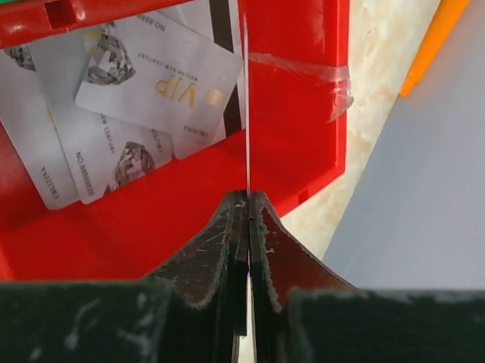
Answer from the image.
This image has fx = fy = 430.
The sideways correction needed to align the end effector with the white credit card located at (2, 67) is 10 centimetres left.
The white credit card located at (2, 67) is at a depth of 17 centimetres.
